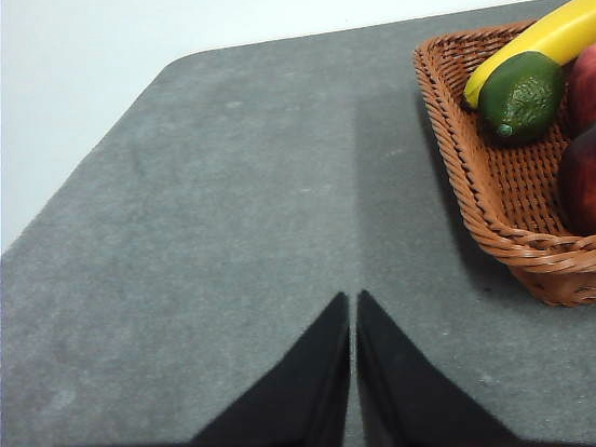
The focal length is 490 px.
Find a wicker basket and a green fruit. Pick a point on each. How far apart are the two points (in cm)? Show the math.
Wicker basket: at (504, 190), depth: about 32.5 cm
Green fruit: at (522, 95), depth: about 33.5 cm
Gap in the image plane: about 6.6 cm
Depth gap = 33.5 - 32.5 = 1.0 cm
Total distance = sqrt(gap in the image plane^2 + depth gap^2) = sqrt(6.6^2 + 1.0^2) = 6.7 cm
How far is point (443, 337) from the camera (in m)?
0.249
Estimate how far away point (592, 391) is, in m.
0.216
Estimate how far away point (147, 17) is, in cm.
68.8
